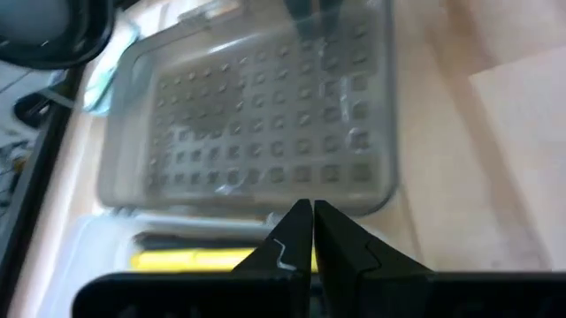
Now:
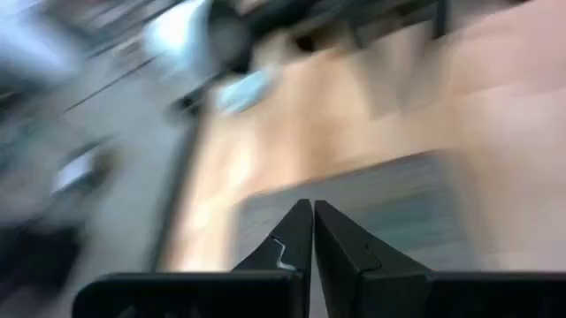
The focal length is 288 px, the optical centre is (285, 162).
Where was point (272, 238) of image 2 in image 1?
on the gripper
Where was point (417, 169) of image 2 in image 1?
hidden
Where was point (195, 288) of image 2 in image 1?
on the gripper
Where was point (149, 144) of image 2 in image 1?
hidden
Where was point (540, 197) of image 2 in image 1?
out of view
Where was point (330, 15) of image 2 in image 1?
out of view
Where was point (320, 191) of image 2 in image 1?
hidden
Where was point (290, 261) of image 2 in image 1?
on the gripper
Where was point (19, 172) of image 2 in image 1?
out of view
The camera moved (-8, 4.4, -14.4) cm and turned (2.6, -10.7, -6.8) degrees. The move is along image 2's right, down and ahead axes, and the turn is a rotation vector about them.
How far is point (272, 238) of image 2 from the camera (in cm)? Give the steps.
Match in image 1: it moves with the camera, so can't triangulate
Estimated depth ≈ 7.4 cm
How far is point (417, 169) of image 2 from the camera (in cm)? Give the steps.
Match in image 1: hidden, so can't triangulate
Estimated depth ≈ 28.4 cm
